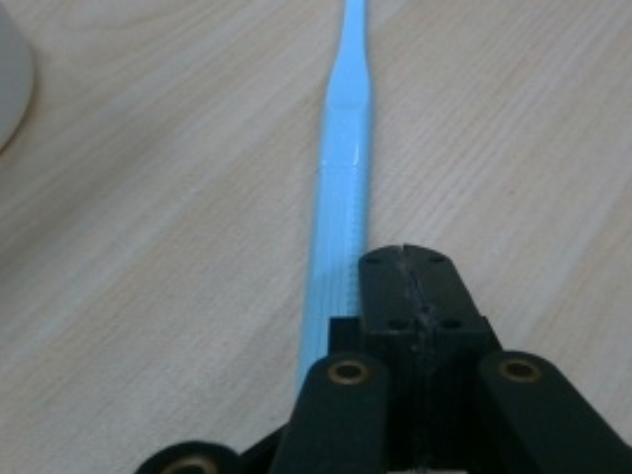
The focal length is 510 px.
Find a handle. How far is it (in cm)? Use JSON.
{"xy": [340, 192], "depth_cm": 12.1}
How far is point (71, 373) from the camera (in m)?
0.10
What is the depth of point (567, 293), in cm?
11.4
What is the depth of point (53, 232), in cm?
11.7
